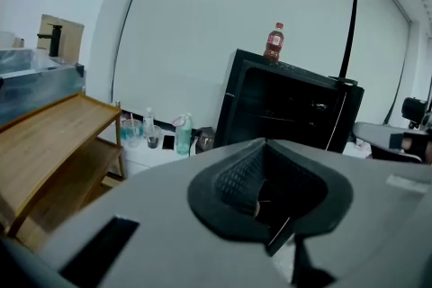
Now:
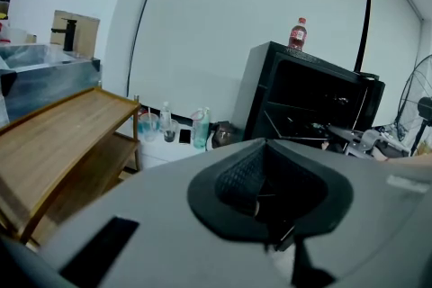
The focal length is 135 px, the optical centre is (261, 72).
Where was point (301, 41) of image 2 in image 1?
[278, 47]
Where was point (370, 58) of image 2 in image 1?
[355, 62]
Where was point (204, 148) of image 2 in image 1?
[188, 154]
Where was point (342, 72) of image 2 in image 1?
[317, 78]
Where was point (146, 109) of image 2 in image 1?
[129, 115]
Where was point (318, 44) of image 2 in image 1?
[301, 48]
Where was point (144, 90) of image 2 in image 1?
[127, 96]
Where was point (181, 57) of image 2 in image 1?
[163, 62]
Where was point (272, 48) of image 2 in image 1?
[239, 56]
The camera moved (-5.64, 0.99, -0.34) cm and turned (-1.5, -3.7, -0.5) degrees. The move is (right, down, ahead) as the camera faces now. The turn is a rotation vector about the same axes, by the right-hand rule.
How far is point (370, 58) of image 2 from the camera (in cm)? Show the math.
Same point in image 1: (355, 62)
Lens distortion: too large to triangulate
Estimated depth ~ 111.7 cm
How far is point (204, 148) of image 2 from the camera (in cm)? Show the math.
Same point in image 1: (188, 154)
Lens distortion: too large to triangulate
Estimated depth ~ 74.9 cm
